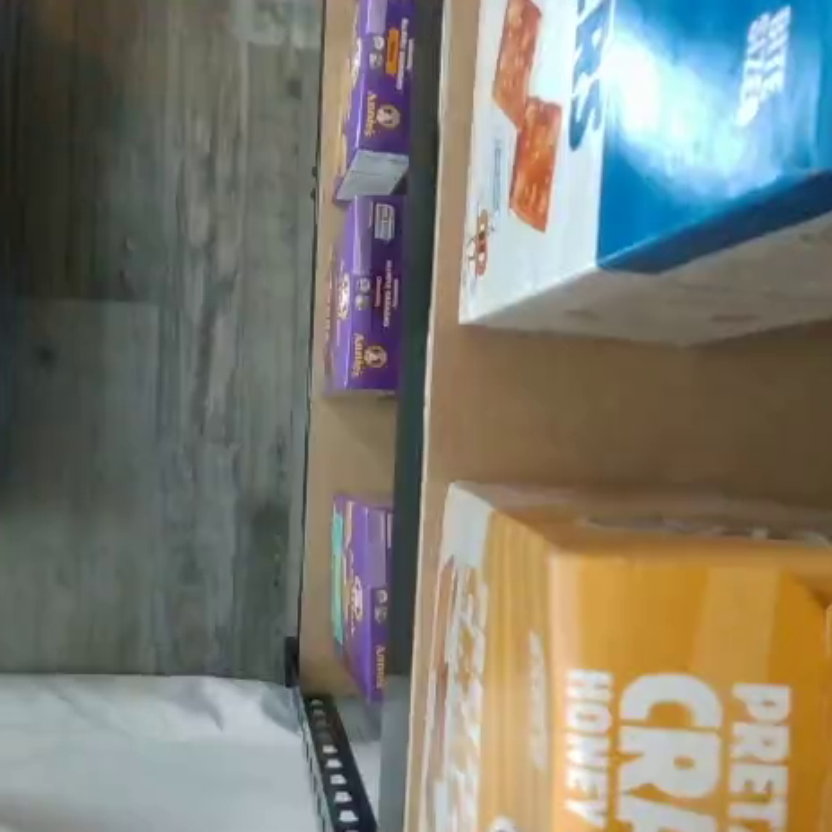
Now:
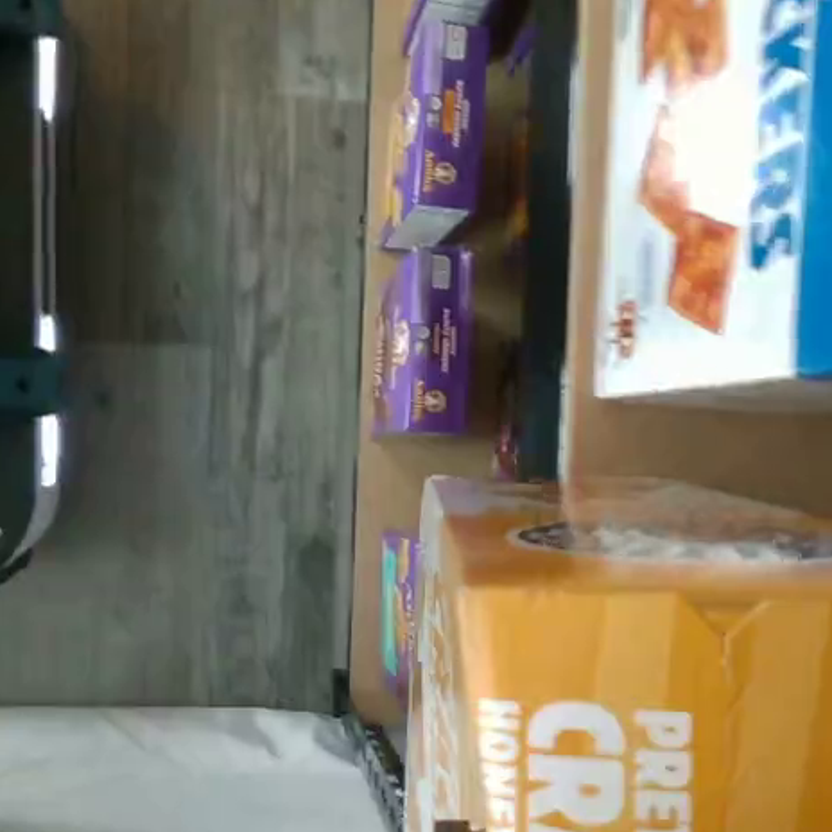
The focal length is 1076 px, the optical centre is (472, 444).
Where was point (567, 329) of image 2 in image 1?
[436, 250]
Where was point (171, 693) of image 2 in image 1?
[117, 660]
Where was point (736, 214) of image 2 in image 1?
[561, 91]
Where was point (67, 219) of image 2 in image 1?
[8, 169]
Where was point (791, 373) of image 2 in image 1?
[595, 264]
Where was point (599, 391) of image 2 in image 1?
[463, 317]
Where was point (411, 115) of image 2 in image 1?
[355, 56]
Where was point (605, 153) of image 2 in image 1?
[472, 52]
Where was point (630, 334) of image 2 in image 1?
[483, 248]
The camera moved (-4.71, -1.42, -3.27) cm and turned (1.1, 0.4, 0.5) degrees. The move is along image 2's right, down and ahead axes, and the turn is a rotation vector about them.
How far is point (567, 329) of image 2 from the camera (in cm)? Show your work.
Same point in image 1: (436, 250)
Lens distortion: small
Corrected for the turn = (436, 250) rotated by (-1.1, -0.4, -0.5) degrees = (427, 272)
Parallax in x = 427 - 567 = -140 px
Pixels from centre = 427 - 472 = -45 px
Depth = (focal length * move right - pixels from centre * move ahead) / parallax = (1076 * (-4.71) - (-45) * (-3.27)) / (-140) = (-5067.96 - 147.15) / (-140) = -5215.11 / (-140) = 37.3 cm
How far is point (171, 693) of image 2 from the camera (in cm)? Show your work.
Same point in image 1: (117, 660)
Lens distortion: small
Corrected for the turn = (117, 660) rotated by (-1.1, -0.4, -0.5) degrees = (109, 685)
Parallax in x = 109 - 171 = -62 px
Pixels from centre = 109 - 472 = -363 px
Depth = (focal length * move right - pixels from centre * move ahead) / parallax = (1076 * (-4.71) - (-363) * (-3.27)) / (-62) = (-5067.96 - 1187.01) / (-62) = -6254.97 / (-62) = 100.9 cm
